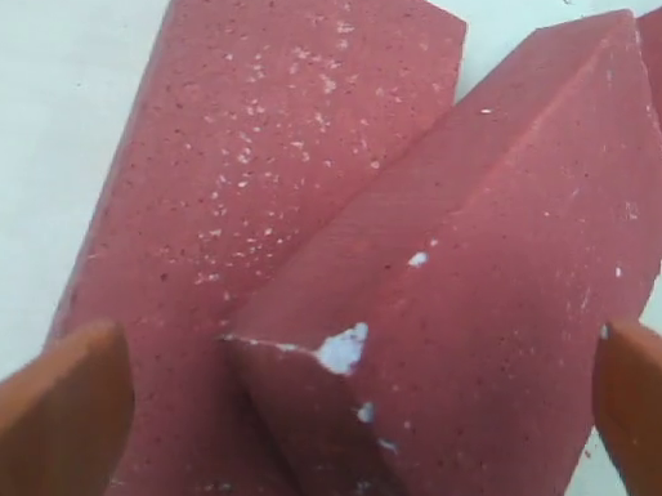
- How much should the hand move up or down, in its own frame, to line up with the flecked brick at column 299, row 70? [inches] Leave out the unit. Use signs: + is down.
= -1.3
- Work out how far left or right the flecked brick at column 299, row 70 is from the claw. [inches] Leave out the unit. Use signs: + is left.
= 0.9
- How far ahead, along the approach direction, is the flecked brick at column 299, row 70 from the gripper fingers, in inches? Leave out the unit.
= 5.7
